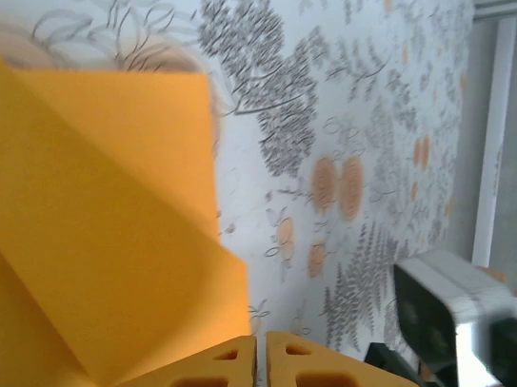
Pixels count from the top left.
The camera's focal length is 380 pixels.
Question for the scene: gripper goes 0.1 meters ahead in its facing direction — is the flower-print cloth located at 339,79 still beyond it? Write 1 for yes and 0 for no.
1
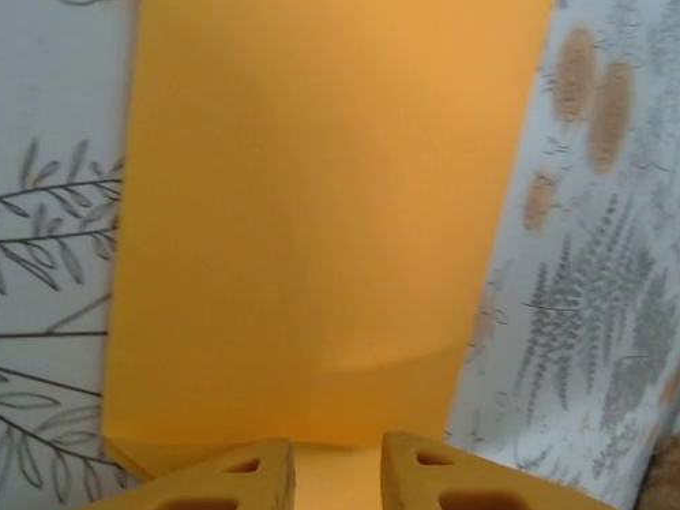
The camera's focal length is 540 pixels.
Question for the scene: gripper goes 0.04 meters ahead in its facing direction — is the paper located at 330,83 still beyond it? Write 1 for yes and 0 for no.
0
